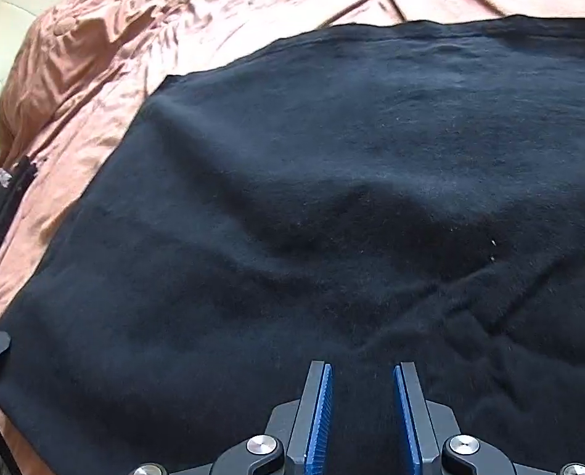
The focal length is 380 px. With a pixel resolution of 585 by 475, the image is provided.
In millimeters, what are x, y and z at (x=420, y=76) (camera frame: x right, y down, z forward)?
(70, -96, 207)

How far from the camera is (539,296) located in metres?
0.122

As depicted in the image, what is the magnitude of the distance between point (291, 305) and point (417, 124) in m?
0.111

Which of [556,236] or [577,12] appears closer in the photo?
[556,236]

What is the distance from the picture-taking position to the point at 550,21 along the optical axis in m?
0.182

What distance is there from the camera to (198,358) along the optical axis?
17.0cm

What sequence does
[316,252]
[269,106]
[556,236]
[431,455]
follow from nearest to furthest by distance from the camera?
[431,455], [556,236], [316,252], [269,106]

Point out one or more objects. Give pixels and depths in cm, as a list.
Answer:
- black garment [427,206]: 15.5 cm

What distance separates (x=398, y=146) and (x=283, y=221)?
68 millimetres

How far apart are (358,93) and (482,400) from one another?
0.585 ft

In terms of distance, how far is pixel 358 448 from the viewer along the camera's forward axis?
0.417 ft

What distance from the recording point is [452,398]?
4.79 inches

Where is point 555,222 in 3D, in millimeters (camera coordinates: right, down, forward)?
(102, -8, 129)

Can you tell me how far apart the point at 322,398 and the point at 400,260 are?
0.079 meters

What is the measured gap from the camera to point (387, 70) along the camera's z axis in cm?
22.1

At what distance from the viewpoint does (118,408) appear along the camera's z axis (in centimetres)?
16.8

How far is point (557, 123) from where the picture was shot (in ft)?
0.495

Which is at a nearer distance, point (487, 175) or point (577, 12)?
point (487, 175)
